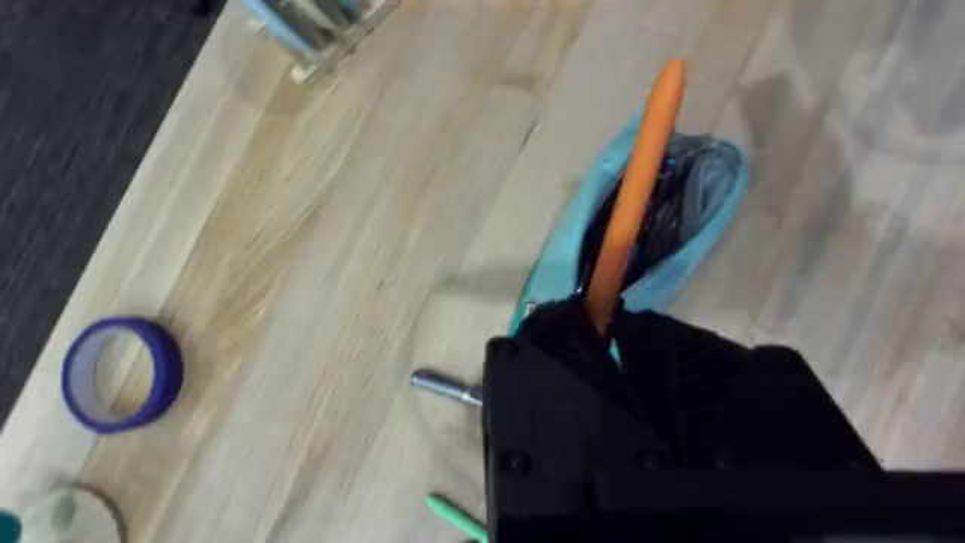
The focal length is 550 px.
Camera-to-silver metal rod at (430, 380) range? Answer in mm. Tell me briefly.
It's about 440 mm away.
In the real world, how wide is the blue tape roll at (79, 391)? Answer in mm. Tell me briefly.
Around 103 mm across.
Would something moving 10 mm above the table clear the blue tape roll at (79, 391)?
No.
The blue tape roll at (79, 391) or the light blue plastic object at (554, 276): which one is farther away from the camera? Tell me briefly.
The blue tape roll sits farther back.
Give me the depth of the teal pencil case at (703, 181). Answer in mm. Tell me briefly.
Looks like 387 mm.
